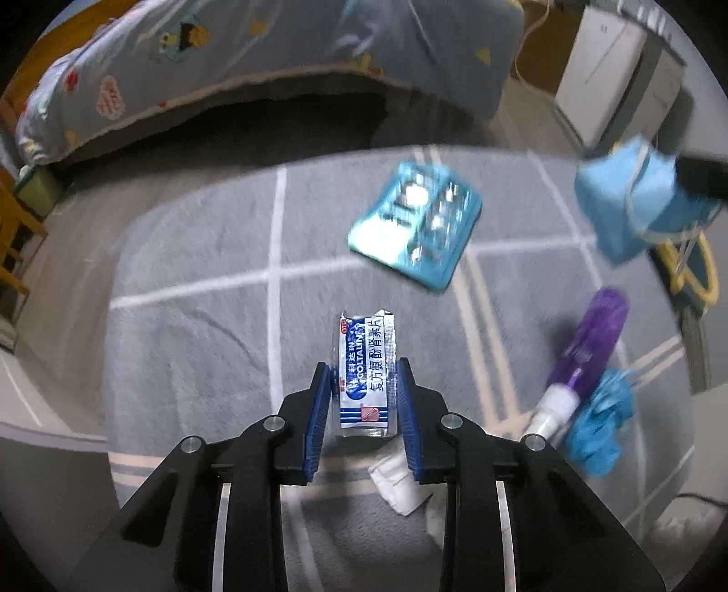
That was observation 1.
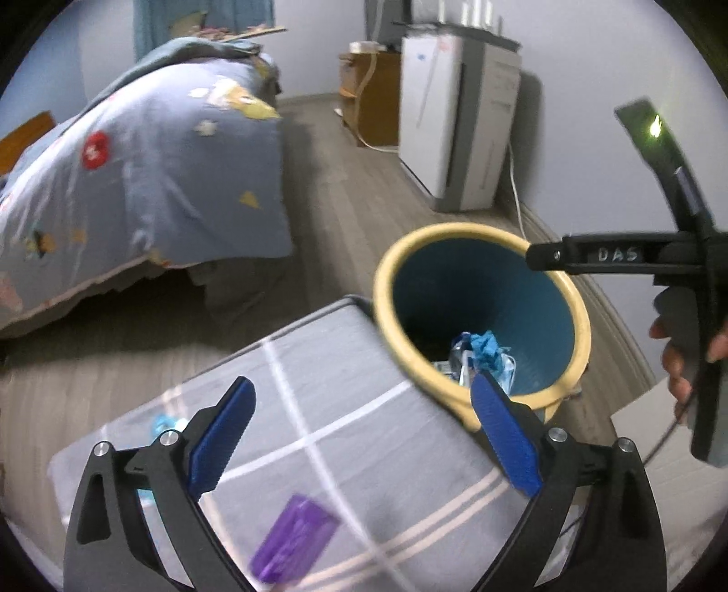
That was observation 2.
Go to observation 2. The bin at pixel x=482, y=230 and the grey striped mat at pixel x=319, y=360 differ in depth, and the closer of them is the grey striped mat.
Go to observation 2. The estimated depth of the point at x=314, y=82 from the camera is two hundred thirteen centimetres.
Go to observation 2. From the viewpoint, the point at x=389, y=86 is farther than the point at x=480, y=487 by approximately eighty-two centimetres.
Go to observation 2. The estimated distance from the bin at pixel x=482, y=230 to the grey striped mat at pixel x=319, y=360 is twenty-seven centimetres.
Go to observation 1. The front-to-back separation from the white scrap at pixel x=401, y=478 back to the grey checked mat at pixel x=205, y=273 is five centimetres.
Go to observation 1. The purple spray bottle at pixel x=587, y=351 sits twelve centimetres from the camera.
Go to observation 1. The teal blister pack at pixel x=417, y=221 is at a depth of eighteen centimetres.
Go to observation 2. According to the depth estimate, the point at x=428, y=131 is seventy-three centimetres from the camera.
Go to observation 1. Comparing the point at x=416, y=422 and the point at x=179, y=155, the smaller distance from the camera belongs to the point at x=416, y=422.
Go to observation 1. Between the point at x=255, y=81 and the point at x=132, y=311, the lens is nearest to the point at x=132, y=311.
